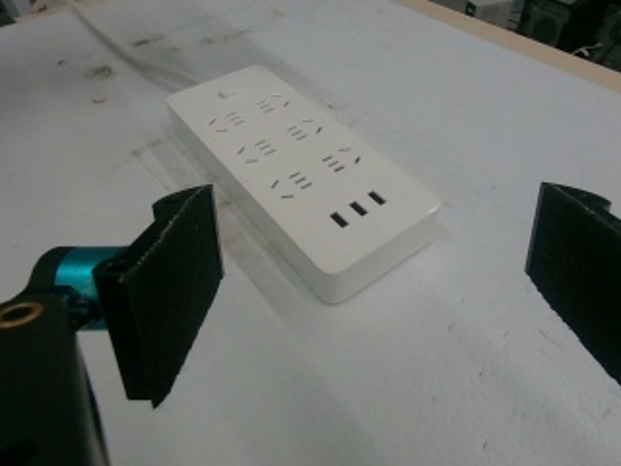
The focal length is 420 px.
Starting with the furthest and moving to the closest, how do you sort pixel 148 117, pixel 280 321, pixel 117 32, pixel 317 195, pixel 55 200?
pixel 117 32, pixel 148 117, pixel 55 200, pixel 317 195, pixel 280 321

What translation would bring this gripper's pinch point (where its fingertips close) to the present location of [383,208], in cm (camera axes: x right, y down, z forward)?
(2.5, -2.0, 12.8)

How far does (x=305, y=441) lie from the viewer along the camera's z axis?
18.9 cm

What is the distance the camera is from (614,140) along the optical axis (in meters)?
0.314

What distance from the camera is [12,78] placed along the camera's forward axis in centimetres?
42.6

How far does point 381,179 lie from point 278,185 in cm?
6.3

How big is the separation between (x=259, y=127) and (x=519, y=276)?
19.6 centimetres

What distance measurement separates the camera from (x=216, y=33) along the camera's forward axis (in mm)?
473

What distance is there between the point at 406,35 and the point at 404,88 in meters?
0.110

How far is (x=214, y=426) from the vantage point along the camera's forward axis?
0.197 metres

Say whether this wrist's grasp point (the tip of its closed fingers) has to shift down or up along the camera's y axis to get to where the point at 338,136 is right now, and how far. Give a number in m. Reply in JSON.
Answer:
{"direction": "up", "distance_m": 0.072}

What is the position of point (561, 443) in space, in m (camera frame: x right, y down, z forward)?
(0.112, 0.094, 0.179)

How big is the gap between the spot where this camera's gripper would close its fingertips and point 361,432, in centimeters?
11.5

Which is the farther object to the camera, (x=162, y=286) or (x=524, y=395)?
(x=524, y=395)

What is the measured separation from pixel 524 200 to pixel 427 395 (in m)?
0.156

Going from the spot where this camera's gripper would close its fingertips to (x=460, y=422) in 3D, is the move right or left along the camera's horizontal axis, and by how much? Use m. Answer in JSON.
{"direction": "right", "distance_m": 0.052}

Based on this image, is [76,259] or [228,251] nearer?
[76,259]

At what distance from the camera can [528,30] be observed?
1.447 meters

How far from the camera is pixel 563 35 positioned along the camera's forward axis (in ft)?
4.479

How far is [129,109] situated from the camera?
1.238 feet

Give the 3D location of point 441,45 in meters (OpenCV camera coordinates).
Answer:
(0.137, -0.196, 0.430)

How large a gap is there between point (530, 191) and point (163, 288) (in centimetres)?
27.2

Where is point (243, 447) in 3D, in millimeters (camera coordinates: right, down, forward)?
(-29, 95, 189)

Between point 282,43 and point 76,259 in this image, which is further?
point 282,43

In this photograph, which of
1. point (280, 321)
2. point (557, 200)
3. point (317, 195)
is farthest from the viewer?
point (317, 195)

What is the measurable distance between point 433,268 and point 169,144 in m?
0.225

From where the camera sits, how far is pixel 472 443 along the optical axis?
0.599 feet
